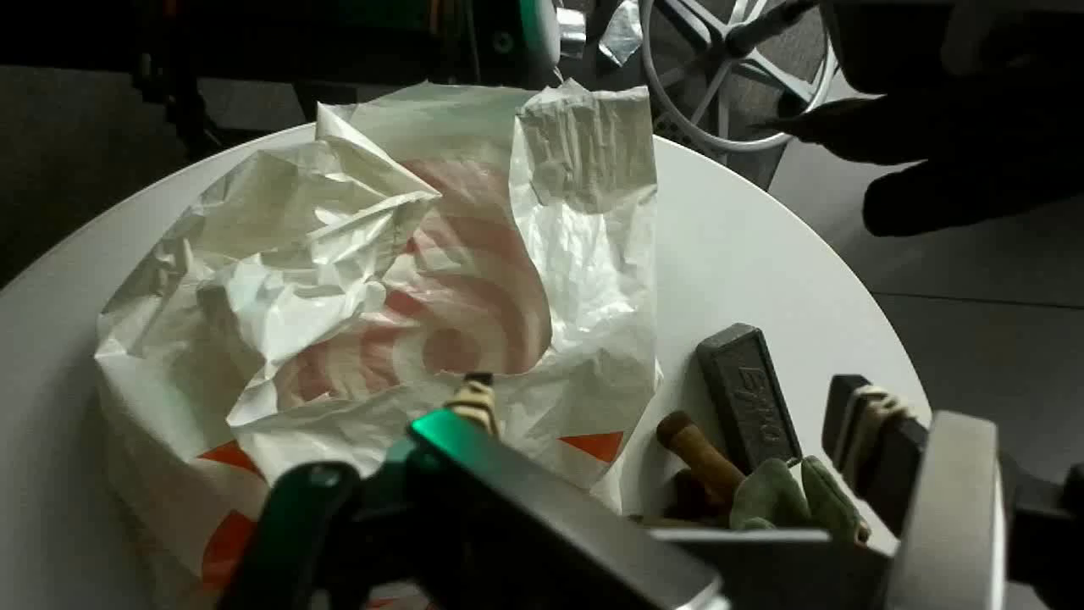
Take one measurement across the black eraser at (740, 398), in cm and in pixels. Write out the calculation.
True size ≈ 5.6 cm
Edges: (714, 407), (779, 386)
Apparent size = √((779 - 714)² + (407 - 386)²) = 68 px
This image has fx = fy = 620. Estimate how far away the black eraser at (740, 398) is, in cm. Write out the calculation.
Depth = focal length · true size / apparent size = 620 · 5.6 / 68 = 51.1 cm
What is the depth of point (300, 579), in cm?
8.0
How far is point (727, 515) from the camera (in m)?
0.468
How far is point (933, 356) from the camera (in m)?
1.093
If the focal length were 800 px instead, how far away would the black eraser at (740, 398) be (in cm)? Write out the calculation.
Depth = focal length · true size / apparent size = 800 · 5.6 / 68 = 65.9 cm
